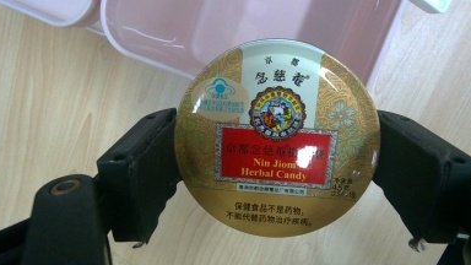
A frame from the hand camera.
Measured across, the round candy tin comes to 6.6cm.
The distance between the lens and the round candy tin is 8.4cm.
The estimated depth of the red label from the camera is 8.6cm.
